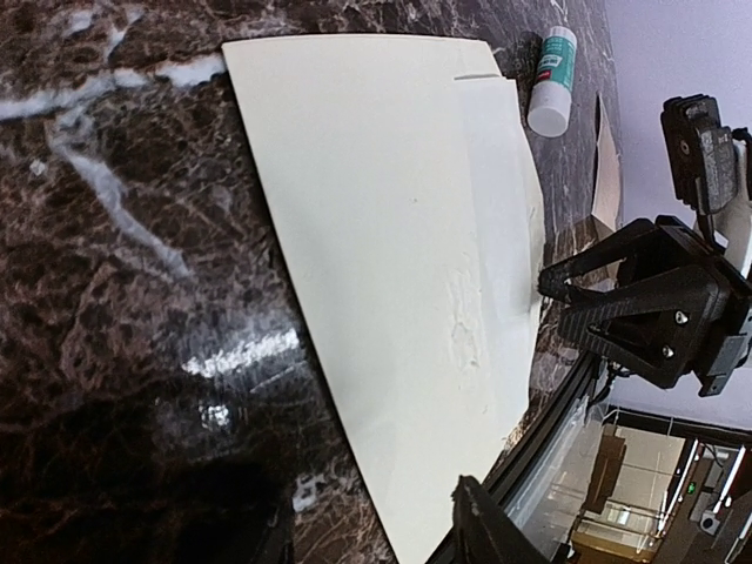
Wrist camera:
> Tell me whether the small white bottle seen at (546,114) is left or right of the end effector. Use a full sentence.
In this image, the small white bottle seen at (546,114) sits on the gripper's right.
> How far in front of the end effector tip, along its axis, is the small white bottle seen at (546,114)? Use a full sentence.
The forward offset of the small white bottle seen at (546,114) from the gripper's fingertips along the gripper's pointing direction is 14.8 cm.
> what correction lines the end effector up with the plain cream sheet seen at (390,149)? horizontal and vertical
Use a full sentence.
Centering the claw on the plain cream sheet seen at (390,149) means moving it 0.5 cm to the right and 7.6 cm up.
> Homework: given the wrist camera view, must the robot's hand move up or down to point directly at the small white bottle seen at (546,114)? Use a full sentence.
In the wrist camera frame, the gripper points at the small white bottle seen at (546,114) by going up.
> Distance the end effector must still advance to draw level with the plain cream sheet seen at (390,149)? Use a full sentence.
The axial distance from the jaws to the plain cream sheet seen at (390,149) is 5.9 cm.
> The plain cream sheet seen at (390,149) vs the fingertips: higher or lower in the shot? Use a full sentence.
In the shot, the plain cream sheet seen at (390,149) appears higher than the fingertips.
